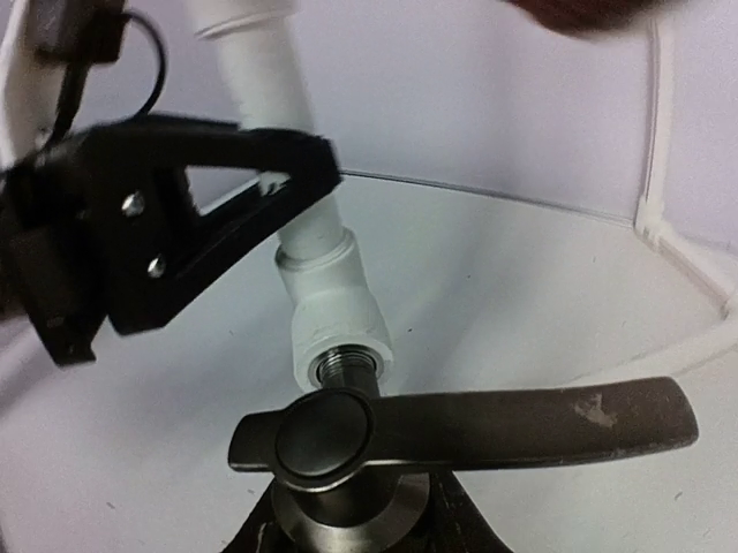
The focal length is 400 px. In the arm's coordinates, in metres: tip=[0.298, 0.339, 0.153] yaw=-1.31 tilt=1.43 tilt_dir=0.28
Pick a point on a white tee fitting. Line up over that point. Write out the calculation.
White tee fitting: pixel (318, 259)
Going straight down, the gripper lands at: (369, 475)
Offset right in the image ≈ -0.014 m
Offset up in the image ≈ 0.075 m
Image right, in the arm's axes = (cos(yaw), sin(yaw)) = (cos(-1.31), sin(-1.31)) = (0.258, -0.966)
Image up, in the arm's axes = (-sin(yaw), cos(yaw)) = (0.966, 0.258)
Move = offset right × image right + offset up × image up = -0.014 × (0.258, -0.966) + 0.075 × (0.966, 0.258) = (0.069, 0.033) m
Goal = tip + move = (0.298, 0.339) + (0.069, 0.033) = (0.367, 0.372) m
Length of the move = √(0.069² + 0.033²) = 0.076 m
Lined up already (within 0.02 m)? 0.076 ≥ 0.02, so no
